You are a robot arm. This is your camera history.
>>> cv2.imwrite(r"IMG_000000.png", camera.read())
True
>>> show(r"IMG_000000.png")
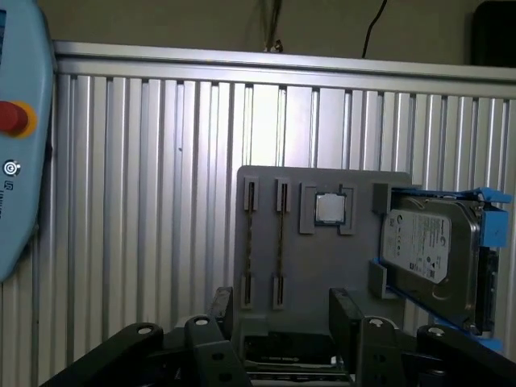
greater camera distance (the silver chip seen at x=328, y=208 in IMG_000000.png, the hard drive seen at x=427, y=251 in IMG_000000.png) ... The silver chip.
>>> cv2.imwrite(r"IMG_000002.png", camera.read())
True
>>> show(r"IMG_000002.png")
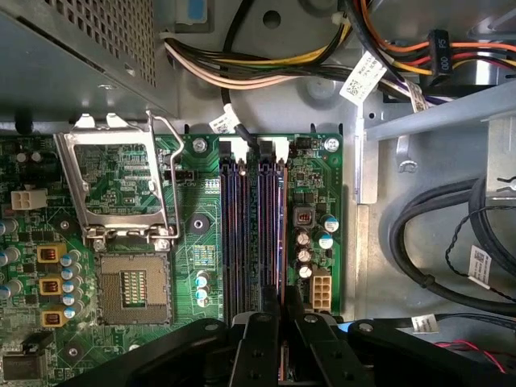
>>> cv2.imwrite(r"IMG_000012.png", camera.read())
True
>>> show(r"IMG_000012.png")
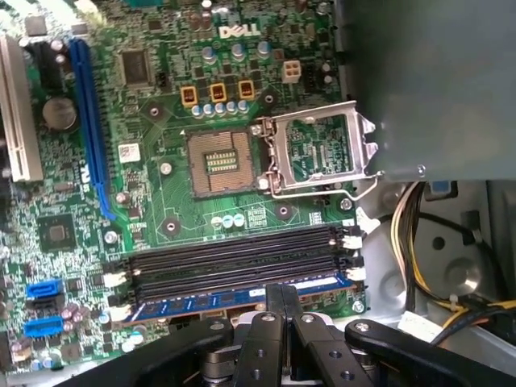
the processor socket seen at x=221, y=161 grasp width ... 0.040 meters.
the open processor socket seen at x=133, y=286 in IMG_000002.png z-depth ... 0.180 meters.
